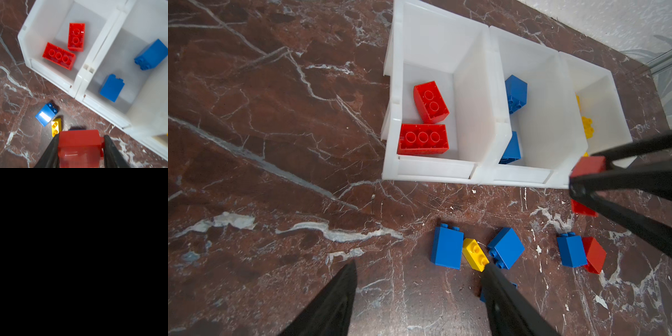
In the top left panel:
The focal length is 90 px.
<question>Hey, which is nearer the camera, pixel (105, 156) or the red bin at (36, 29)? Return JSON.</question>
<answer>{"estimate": "pixel (105, 156)"}</answer>
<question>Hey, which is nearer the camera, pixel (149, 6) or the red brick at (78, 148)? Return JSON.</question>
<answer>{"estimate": "red brick at (78, 148)"}</answer>
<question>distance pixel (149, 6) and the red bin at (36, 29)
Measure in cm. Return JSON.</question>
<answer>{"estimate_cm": 17.4}</answer>
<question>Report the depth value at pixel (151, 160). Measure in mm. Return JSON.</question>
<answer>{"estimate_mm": 208}</answer>
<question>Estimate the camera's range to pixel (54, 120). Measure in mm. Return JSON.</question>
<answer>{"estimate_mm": 209}</answer>
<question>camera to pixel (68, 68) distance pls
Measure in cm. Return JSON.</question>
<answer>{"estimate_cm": 19.2}</answer>
